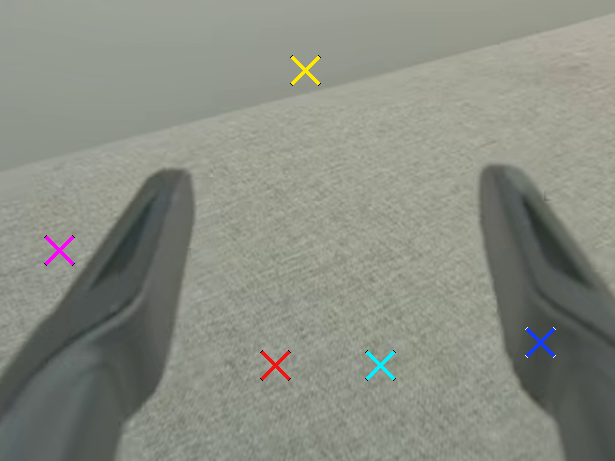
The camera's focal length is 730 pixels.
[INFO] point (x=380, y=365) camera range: 0.171 m
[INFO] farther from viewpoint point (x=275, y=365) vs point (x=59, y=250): Point (x=59, y=250)
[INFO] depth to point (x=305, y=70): 0.521 m
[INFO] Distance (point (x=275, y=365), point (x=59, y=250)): 0.075 m
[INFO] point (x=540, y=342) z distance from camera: 0.084 m
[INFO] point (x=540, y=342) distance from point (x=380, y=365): 0.089 m
